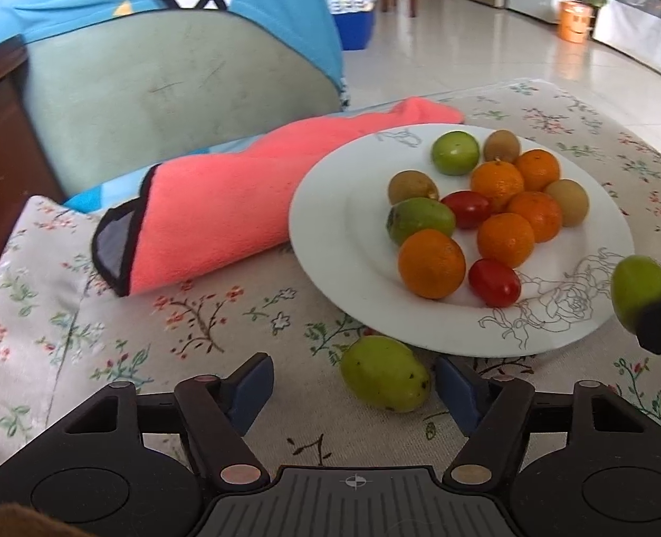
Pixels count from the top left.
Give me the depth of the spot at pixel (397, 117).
The camera sees the spot at pixel (397, 117) at a depth of 30.0 cm.
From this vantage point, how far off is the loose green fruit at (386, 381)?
Measured from the camera, the loose green fruit at (386, 381) is 14.2 cm away.
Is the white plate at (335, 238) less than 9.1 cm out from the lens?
No.
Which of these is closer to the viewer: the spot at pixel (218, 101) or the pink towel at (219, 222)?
Looking at the spot at pixel (218, 101) and the pink towel at (219, 222), what sits nearer the lens is the pink towel at (219, 222).
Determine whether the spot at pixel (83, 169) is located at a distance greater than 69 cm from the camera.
No.
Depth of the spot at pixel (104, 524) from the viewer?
From the viewpoint of this photo, the spot at pixel (104, 524) is 4.3 cm away.
